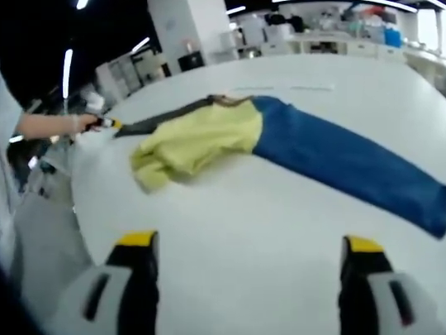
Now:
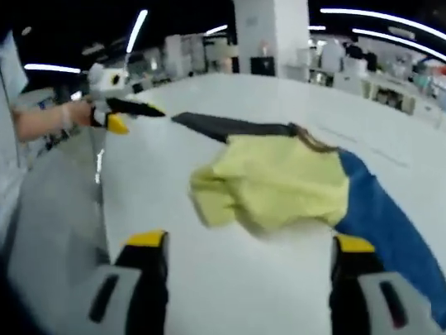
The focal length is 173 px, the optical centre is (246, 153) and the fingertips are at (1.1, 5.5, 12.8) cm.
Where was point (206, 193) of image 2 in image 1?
[142, 169]
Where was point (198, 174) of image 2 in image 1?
[133, 156]
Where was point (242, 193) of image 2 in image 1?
[165, 154]
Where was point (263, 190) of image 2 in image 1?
[182, 146]
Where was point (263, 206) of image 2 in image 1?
[183, 157]
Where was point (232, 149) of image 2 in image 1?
[158, 130]
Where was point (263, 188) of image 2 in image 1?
[182, 145]
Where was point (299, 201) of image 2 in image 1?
[213, 142]
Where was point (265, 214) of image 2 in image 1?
[186, 162]
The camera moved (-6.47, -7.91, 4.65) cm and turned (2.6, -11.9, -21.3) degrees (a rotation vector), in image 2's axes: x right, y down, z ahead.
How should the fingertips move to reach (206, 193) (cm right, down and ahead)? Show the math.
Same point in image 1: (142, 169)
Lens distortion: too large to triangulate
Estimated depth: about 24.6 cm
Right of the camera: about -5.9 cm
Down from the camera: about 5.8 cm
From the fingertips = (right, down, depth) - fingertips = (-5.9, 5.8, 24.6) - (1.1, 5.5, 12.8) = (-7.0, 0.3, 11.8) cm
Between the fingers? no
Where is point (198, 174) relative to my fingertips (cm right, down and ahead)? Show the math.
Same point in image 1: (133, 156)
Lens distortion: too large to triangulate
Estimated depth: about 26.3 cm
Right of the camera: about -7.5 cm
Down from the camera: about 3.2 cm
From the fingertips = (right, down, depth) - fingertips = (-7.5, 3.2, 26.3) - (1.1, 5.5, 12.8) = (-8.6, -2.3, 13.5) cm
Between the fingers? no
